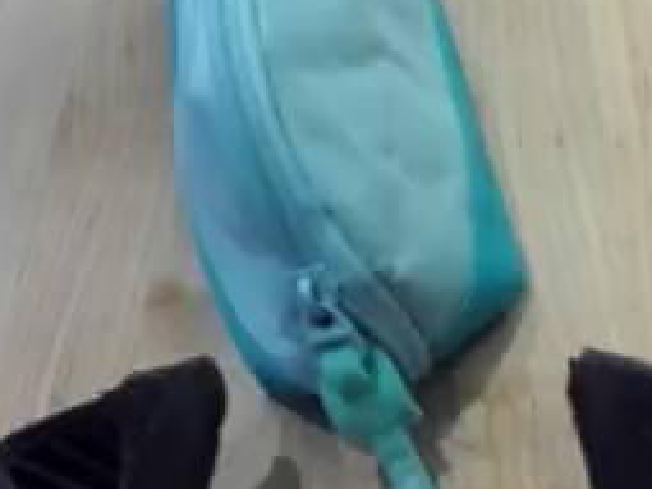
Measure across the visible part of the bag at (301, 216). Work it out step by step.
Physical size ≈ 7.5 cm
Opposite edges: (197, 249), (487, 158)
Apparent size = √((487 - 197)² + (249 - 158)²) = 304 px
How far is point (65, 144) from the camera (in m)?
0.320
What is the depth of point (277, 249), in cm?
18.9
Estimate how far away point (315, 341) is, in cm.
19.2
